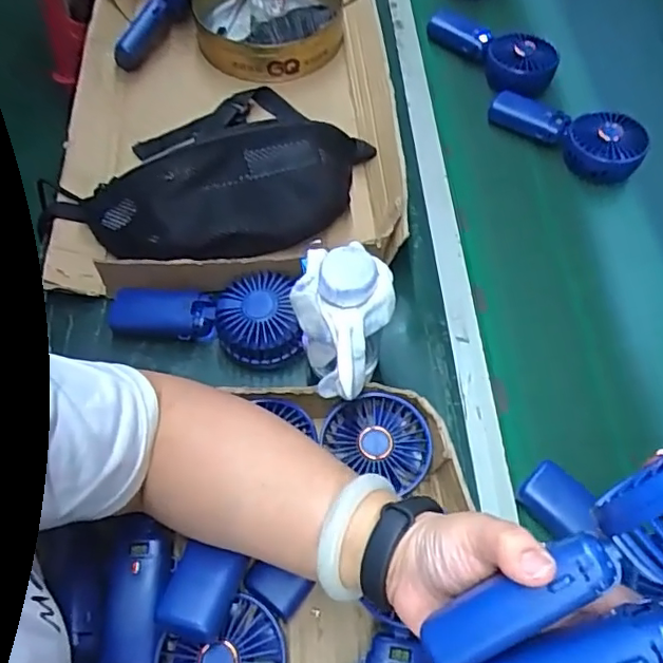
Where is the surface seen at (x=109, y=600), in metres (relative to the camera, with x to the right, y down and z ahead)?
(-0.154, 0.186, 0.420)

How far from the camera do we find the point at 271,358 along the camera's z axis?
1.778 ft

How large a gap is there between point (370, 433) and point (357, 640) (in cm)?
14.9

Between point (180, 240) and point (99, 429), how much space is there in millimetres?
255

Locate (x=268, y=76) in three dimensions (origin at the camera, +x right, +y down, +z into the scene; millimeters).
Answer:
(-74, -302, 716)

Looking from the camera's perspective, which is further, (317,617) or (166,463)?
(317,617)

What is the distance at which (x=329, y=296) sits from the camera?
1.438 ft

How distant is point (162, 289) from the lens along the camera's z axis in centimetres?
55.9

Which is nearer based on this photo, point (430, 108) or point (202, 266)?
point (202, 266)

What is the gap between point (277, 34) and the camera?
0.71 metres

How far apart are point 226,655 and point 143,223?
0.38 metres

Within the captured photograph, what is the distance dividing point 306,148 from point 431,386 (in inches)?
10.43

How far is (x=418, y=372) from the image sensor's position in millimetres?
572

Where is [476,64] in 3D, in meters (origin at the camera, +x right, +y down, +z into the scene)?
(0.184, -0.337, 0.766)

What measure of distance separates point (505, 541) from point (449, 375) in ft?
0.94

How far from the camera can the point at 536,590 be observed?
0.867 feet

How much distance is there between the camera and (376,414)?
19.66 inches

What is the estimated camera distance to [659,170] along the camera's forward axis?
0.91 metres

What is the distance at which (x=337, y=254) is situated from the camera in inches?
17.74

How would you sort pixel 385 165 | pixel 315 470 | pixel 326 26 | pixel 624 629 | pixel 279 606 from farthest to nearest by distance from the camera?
pixel 326 26, pixel 385 165, pixel 279 606, pixel 315 470, pixel 624 629

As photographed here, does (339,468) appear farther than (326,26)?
No

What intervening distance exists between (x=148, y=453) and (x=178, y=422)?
2.7 centimetres

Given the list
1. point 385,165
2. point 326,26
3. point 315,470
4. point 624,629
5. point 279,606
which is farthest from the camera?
point 326,26
